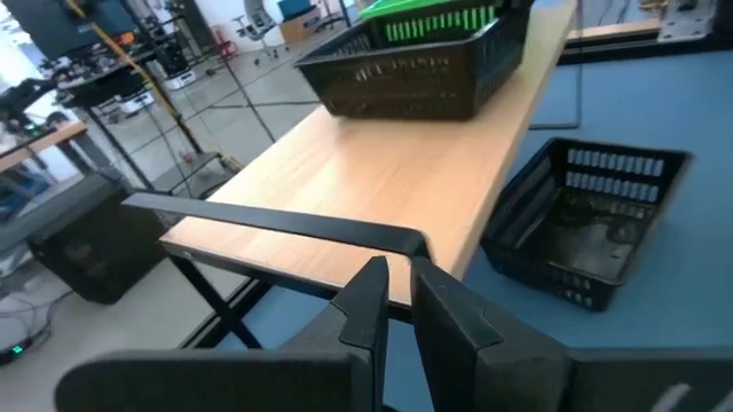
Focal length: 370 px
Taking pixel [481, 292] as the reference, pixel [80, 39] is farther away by 1.8 metres.
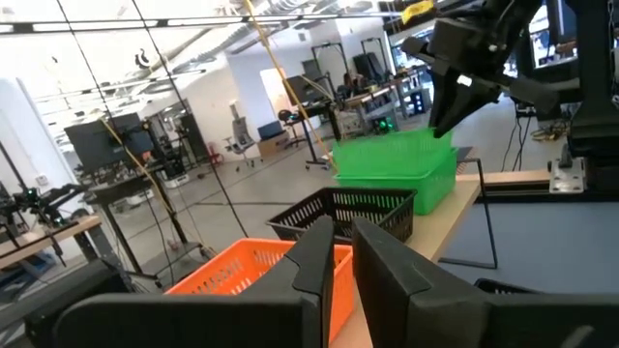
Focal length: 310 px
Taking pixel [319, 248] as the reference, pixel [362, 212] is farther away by 0.3 metres.
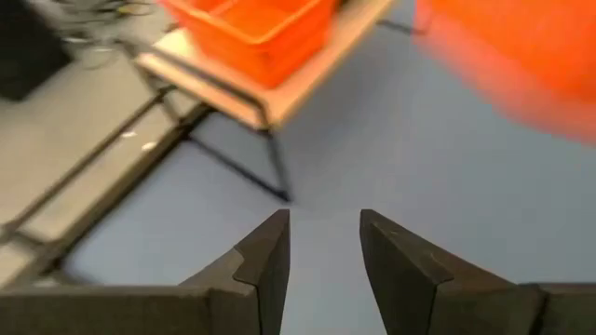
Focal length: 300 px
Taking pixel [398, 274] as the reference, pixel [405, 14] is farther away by 0.5 metres.
